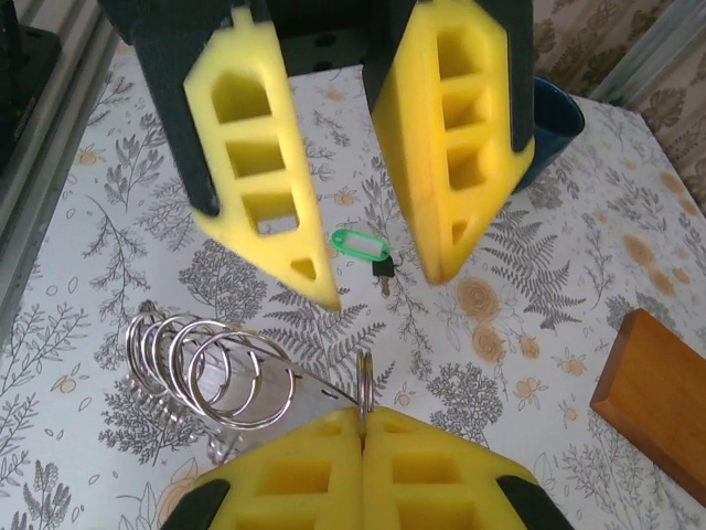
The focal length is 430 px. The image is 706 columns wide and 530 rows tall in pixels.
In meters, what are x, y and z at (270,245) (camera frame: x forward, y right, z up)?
(0.092, -0.018, 0.004)

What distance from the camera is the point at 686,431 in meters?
0.34

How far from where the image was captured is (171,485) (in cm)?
22.8

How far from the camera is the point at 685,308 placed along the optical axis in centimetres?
44.3

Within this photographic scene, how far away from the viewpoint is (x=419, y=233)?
11.3cm

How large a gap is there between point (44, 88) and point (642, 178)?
2.173 ft

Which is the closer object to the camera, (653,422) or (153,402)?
(153,402)

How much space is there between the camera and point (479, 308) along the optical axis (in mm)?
357

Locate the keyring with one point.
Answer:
[210,370]

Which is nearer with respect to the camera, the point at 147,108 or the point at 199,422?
the point at 199,422

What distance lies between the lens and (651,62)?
649 mm

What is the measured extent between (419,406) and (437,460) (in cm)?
23.6

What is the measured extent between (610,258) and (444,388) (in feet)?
0.86

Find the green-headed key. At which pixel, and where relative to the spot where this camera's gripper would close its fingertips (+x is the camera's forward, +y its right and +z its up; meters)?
(359, 245), offset (0.255, 0.001, 0.051)

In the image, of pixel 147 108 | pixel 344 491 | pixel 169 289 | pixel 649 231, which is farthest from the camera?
pixel 649 231

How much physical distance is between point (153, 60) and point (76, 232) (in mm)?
256

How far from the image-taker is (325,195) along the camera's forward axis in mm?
372

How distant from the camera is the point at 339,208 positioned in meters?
0.37

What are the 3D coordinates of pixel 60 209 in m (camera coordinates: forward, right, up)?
(0.291, -0.202, 0.038)
